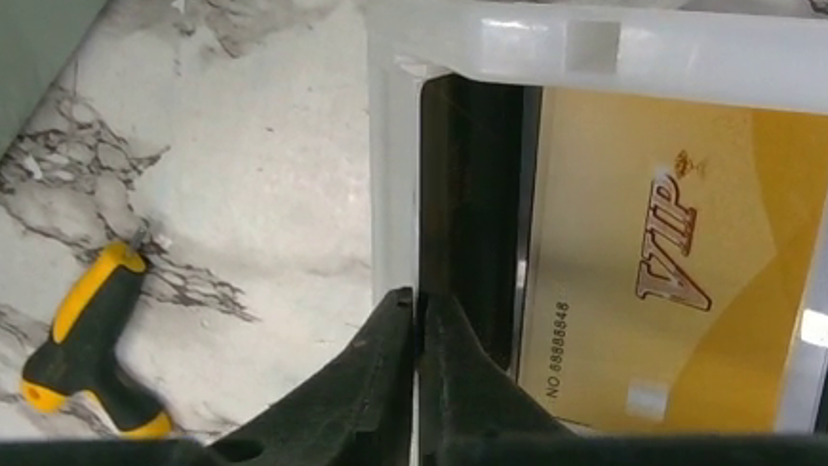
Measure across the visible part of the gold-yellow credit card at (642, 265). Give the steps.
True size ~ 5.7 cm
Opposite edges: (529, 254), (806, 283)
Apparent size = sqrt((806 - 529)**2 + (283 - 254)**2) = 279 px
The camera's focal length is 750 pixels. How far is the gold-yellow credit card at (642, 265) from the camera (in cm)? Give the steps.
Depth = focal length * true size / apparent size = 750 * 5.7 / 279 = 15.3 cm
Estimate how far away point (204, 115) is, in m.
0.217
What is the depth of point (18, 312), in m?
0.273
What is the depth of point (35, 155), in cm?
24.6
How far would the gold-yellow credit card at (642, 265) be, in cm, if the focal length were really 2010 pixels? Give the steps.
Depth = focal length * true size / apparent size = 2010 * 5.7 / 279 = 41.1 cm
